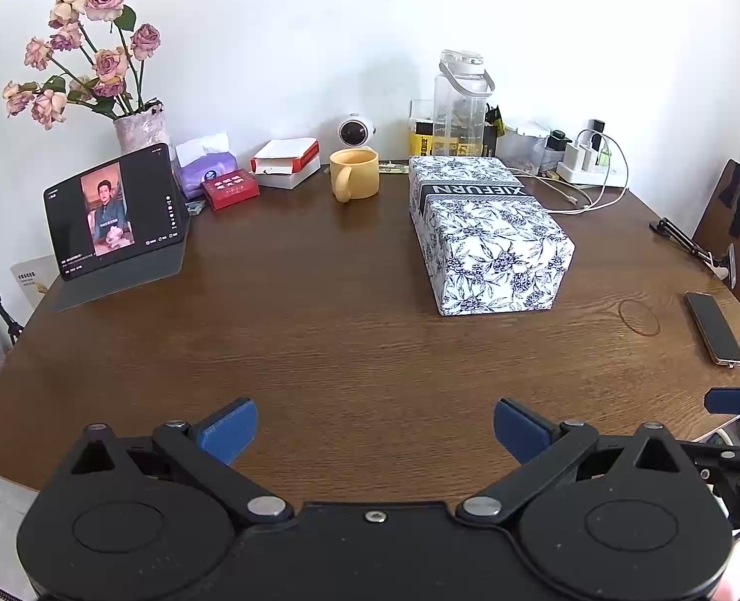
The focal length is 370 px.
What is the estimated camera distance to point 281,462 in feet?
0.982

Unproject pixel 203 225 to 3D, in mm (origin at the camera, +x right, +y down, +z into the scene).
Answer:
(-314, -143, 633)

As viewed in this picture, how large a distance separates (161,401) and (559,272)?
478mm

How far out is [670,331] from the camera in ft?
1.295

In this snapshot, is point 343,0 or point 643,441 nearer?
point 643,441

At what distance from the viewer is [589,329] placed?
1.333ft

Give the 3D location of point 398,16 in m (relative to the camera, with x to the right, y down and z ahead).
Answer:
(0.058, -0.610, 0.609)

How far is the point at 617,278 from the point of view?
1.583ft

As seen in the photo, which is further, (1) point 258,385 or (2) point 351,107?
(2) point 351,107

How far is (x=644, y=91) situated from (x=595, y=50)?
209 millimetres

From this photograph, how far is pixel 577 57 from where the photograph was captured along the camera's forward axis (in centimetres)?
64.4

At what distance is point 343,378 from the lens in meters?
0.369

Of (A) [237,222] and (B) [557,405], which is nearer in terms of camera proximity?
(B) [557,405]

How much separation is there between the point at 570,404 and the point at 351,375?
0.233 m

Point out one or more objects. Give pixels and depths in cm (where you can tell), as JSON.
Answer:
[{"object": "tall clear water jug", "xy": [461, 99]}, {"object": "small red box", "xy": [230, 187], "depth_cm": 68.6}, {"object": "yellow mug", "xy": [353, 173], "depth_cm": 63.2}, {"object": "dark phone", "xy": [715, 328]}, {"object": "dark tablet", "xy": [114, 212], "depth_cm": 53.1}, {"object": "white cable", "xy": [571, 199]}]

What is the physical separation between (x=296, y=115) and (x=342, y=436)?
0.708 m

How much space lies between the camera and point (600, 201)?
67.8 cm

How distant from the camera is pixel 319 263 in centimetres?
52.2
